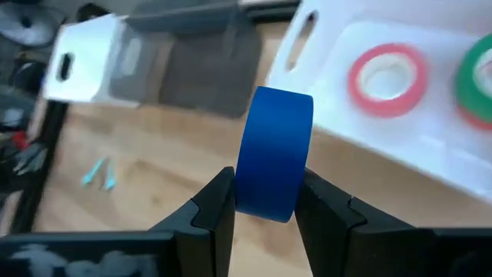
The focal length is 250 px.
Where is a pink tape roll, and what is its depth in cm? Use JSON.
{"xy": [395, 57], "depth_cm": 21.8}
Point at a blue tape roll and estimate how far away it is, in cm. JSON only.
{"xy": [279, 123], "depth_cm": 9.4}
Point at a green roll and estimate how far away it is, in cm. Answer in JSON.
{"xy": [473, 84], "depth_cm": 17.4}
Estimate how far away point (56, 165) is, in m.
0.564
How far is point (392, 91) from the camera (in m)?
0.234
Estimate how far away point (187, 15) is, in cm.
35.5
